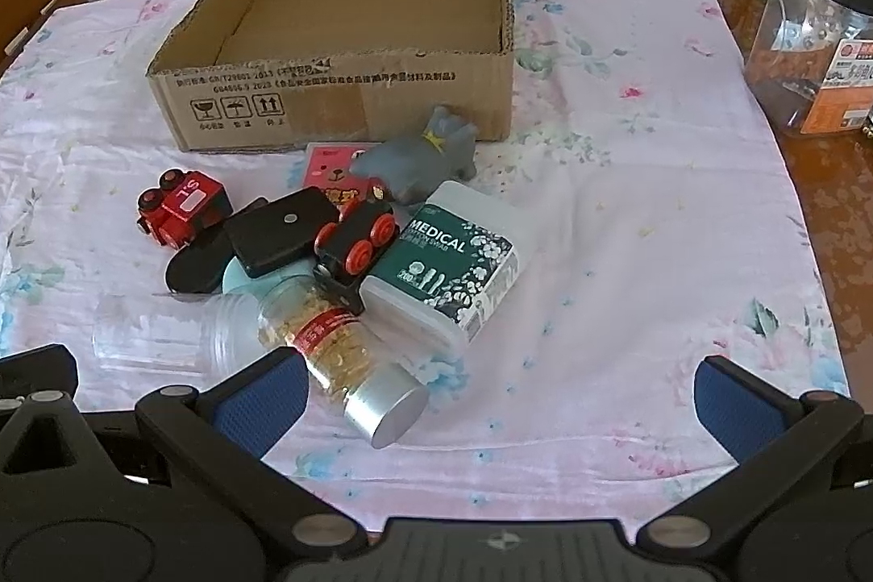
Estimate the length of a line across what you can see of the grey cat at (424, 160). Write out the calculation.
Real size ≈ 6.8 cm
Opposite edges: (385, 185), (476, 128)
Size in the image = √((476 − 385)² + (185 − 128)²) = 107 px
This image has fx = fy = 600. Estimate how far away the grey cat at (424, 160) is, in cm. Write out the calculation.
Depth = focal length × real size ÷ size in the image = 600 × 6.8 ÷ 107 = 38.1 cm
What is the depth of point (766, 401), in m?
0.10
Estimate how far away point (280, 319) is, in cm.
28.3
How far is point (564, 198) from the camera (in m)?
0.39
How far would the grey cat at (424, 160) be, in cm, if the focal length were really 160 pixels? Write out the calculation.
Depth = focal length × real size ÷ size in the image = 160 × 6.8 ÷ 107 = 10.2 cm
